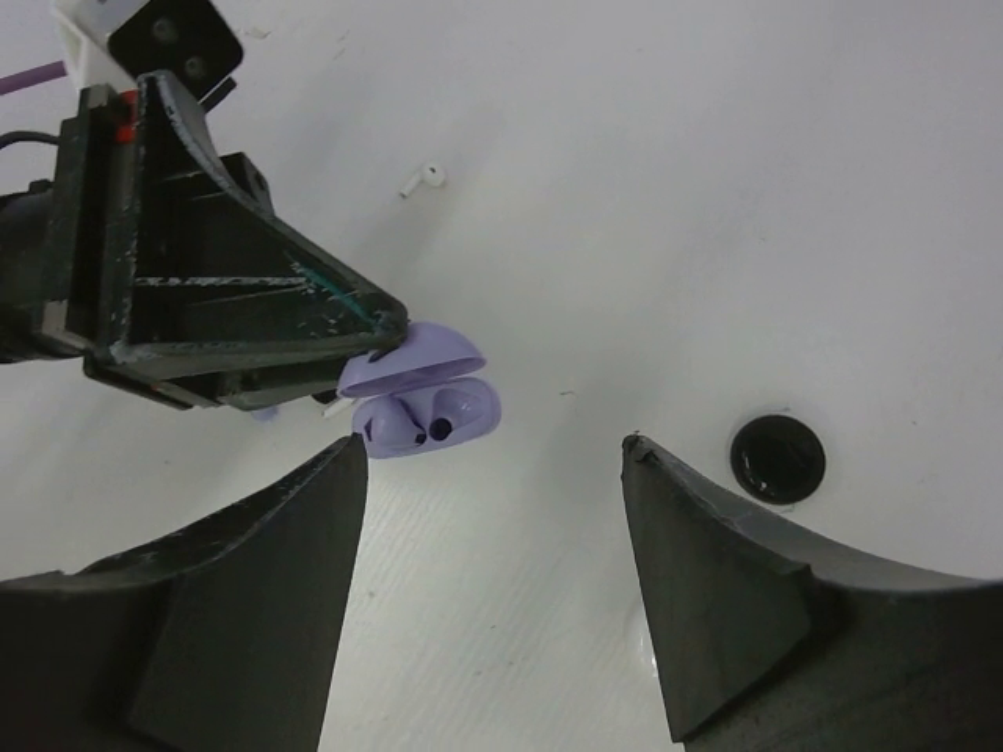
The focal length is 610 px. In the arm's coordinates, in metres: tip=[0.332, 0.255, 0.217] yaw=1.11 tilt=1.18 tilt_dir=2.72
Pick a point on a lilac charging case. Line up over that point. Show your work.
Lilac charging case: at (458, 411)
Where the gripper would land: (523, 510)
Offset right in the image: about -0.015 m
Offset up in the image: about 0.018 m
Image right, in the arm's axes = (cos(yaw), sin(yaw)) = (cos(1.11), sin(1.11)) = (0.445, 0.896)
Image up, in the arm's axes = (-sin(yaw), cos(yaw)) = (-0.896, 0.445)
Move = offset right * image right + offset up * image up = -0.015 * (0.445, 0.896) + 0.018 * (-0.896, 0.445) = (-0.023, -0.005) m
New position = tip + move = (0.332, 0.255) + (-0.023, -0.005) = (0.309, 0.250) m
Length of the move = sqrt((-0.023)^2 + (-0.005)^2) = 0.024 m
Lined up to begin with (within 0.02 m)? 0.024 >= 0.02, so no
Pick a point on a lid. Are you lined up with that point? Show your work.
Lid: at (436, 353)
Where the gripper would land: (523, 510)
Offset right in the image: about -0.018 m
Offset up in the image: about 0.032 m
Image right, in the arm's axes = (cos(yaw), sin(yaw)) = (cos(1.11), sin(1.11)) = (0.445, 0.896)
Image up, in the arm's axes = (-sin(yaw), cos(yaw)) = (-0.896, 0.445)
Move = offset right * image right + offset up * image up = -0.018 * (0.445, 0.896) + 0.032 * (-0.896, 0.445) = (-0.037, -0.002) m
New position = tip + move = (0.332, 0.255) + (-0.037, -0.002) = (0.295, 0.253) m
Length of the move = sqrt((-0.037)^2 + (-0.002)^2) = 0.037 m
Lined up (within 0.02 m)? 0.037 >= 0.02, so no
